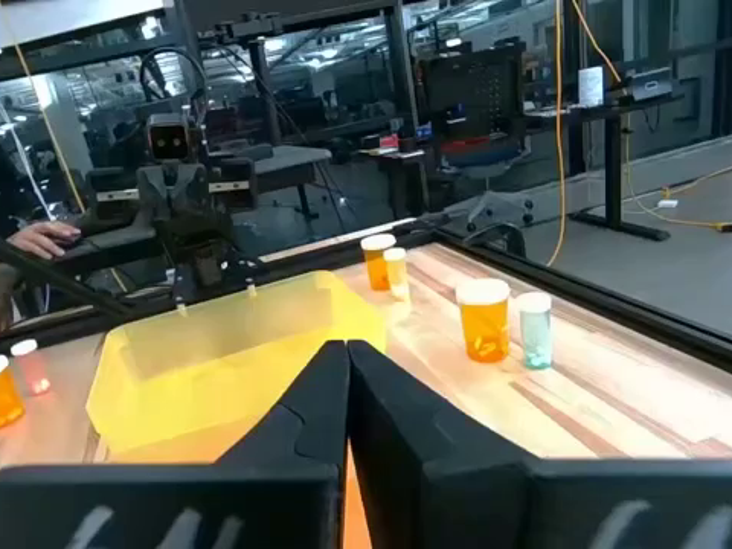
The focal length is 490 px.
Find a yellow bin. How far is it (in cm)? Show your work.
Pixel: (183, 397)
Edges: (87, 405), (383, 321)
Size in the image = sqrt((383 - 87)**2 + (405 - 321)**2) = 308 px
Actual size ~ 24.9 cm
Distance from the camera = focal length * actual size / size in the image = 490 * 24.9 / 308 = 39.6 cm
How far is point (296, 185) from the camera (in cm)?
110.0
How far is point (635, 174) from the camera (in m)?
3.671
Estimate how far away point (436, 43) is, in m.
3.547
